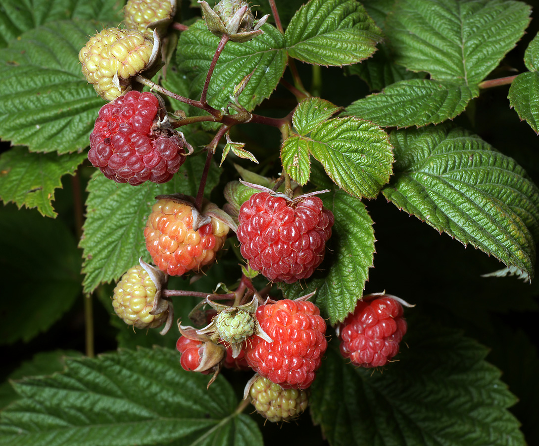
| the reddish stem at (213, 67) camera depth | 13 cm |
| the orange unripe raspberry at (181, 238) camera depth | 14 cm |
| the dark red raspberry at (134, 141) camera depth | 12 cm |
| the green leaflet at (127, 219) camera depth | 16 cm |
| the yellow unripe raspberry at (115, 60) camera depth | 13 cm |
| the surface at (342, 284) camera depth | 14 cm |
